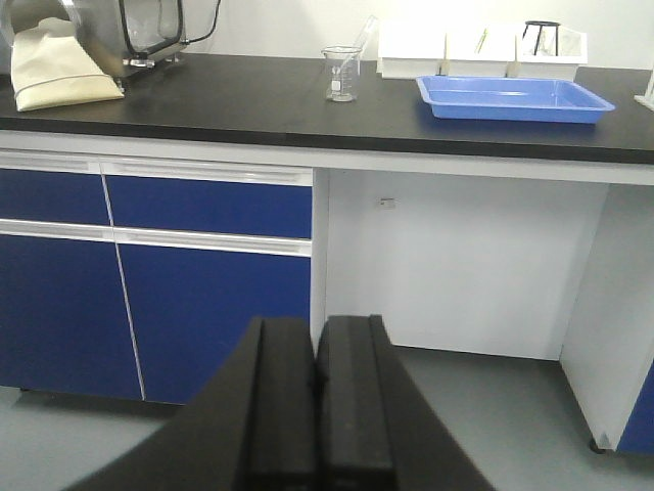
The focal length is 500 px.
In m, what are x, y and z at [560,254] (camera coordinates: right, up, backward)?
(0.612, -0.072, -1.256)

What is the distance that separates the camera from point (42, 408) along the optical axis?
1.255 m

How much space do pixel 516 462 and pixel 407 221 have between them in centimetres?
59.4

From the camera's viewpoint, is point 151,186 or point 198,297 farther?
point 198,297

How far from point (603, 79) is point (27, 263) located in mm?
1370

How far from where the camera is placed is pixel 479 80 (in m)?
1.105

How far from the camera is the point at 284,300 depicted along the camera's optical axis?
3.282 ft

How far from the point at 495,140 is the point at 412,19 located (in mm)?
738

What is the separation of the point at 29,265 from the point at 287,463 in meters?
1.122

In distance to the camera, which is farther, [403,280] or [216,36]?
[216,36]

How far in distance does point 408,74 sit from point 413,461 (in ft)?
4.105

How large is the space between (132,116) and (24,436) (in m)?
0.816

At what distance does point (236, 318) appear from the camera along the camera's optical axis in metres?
1.034

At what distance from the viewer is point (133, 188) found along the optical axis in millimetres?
930

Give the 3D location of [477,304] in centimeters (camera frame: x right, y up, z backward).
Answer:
(44.1, -21.2, -135.4)

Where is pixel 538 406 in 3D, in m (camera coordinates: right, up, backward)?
(0.565, -0.455, -1.277)

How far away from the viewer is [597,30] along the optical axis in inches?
54.47

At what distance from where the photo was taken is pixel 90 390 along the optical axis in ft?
3.866

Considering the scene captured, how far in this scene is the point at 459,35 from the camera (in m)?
1.319

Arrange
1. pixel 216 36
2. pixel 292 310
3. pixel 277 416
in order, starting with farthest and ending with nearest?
1. pixel 216 36
2. pixel 292 310
3. pixel 277 416

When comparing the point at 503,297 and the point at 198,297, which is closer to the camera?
the point at 198,297

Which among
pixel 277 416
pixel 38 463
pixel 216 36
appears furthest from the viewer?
pixel 216 36

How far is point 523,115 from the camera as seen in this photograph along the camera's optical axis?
0.903 m
